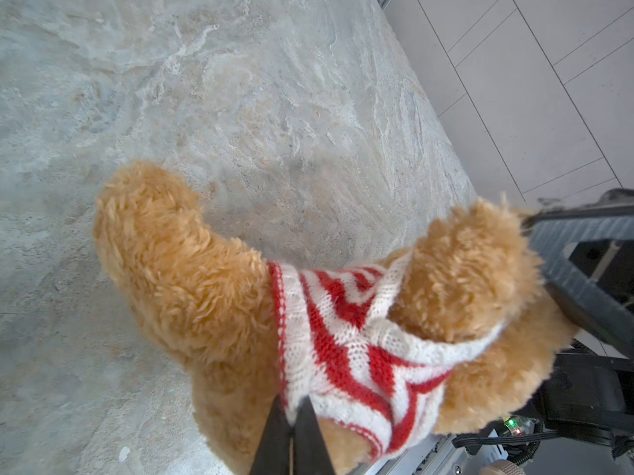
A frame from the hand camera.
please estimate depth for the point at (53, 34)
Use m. The camera is 0.262 m from the point at (53, 34).
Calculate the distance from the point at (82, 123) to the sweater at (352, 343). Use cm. Around 31.9 cm, point to point.
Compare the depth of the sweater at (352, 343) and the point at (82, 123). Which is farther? That would be the point at (82, 123).
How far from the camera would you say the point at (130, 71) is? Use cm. About 29.3 cm from the camera.
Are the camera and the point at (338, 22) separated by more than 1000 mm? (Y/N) N
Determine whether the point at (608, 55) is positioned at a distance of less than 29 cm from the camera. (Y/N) N
